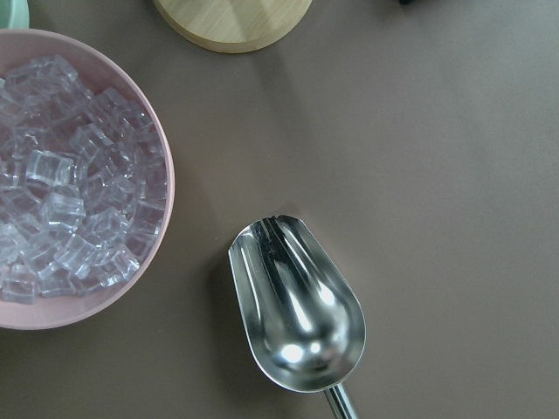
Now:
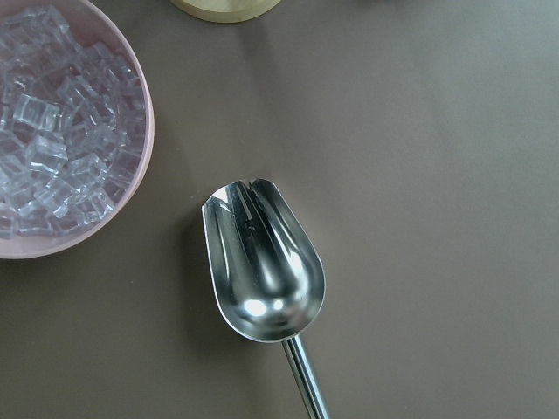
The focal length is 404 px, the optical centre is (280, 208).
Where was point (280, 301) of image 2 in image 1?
[317, 344]
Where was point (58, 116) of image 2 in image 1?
[73, 167]
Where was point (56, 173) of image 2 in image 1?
[75, 230]
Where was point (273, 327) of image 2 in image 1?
[313, 373]
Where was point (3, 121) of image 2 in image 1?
[15, 177]
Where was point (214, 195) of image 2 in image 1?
[239, 235]
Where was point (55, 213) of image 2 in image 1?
[77, 274]
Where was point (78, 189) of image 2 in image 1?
[98, 246]
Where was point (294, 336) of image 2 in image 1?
[337, 384]
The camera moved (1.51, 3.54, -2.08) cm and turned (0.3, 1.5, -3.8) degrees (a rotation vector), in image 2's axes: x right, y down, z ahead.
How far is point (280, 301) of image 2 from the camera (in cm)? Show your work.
In image 1: (317, 344)
Lens distortion: small
With the camera's turn undone = (317, 344) rotated by (-0.3, -1.5, 3.8) degrees = (297, 348)
Shift in y = 348 - 301 = 47 px
Pixels from centre = 348 - 208 = 140 px
Depth = (focal length * move down - pixels from centre * move ahead) / shift = (404 * 3.54 - 140 * (-2.08)) / 47 = (1430.16 - (-291.2)) / 47 = 1721.36 / 47 = 36.6 cm
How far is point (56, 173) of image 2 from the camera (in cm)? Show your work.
In image 1: (75, 230)
Lens distortion: small
With the camera's turn undone = (75, 230) rotated by (-0.3, -1.5, 3.8) degrees = (60, 218)
Shift in y = 218 - 173 = 45 px
Pixels from centre = 218 - 208 = 10 px
Depth = (focal length * move down - pixels from centre * move ahead) / shift = (404 * 3.54 - 10 * (-2.08)) / 45 = (1430.16 - (-20.8)) / 45 = 1450.96 / 45 = 32.2 cm
